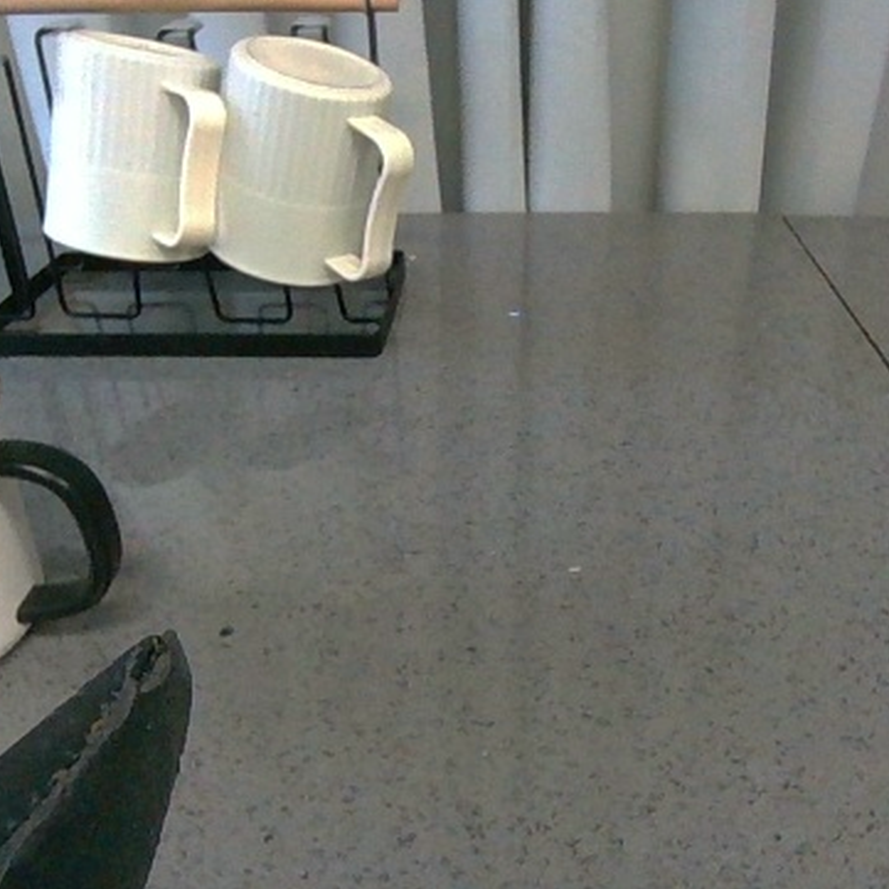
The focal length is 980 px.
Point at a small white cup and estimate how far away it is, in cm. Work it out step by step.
Position in the image: (139, 112)
Edge pixels: (126, 258), (144, 40)
Apparent size = √((144 - 126)² + (258 - 40)²) = 219 px
True size ≈ 10.2 cm
Distance = focal length · true size / apparent size = 980 · 10.2 / 219 = 45.6 cm
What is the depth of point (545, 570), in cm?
36.6
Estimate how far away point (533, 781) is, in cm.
28.1
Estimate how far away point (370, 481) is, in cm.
42.0
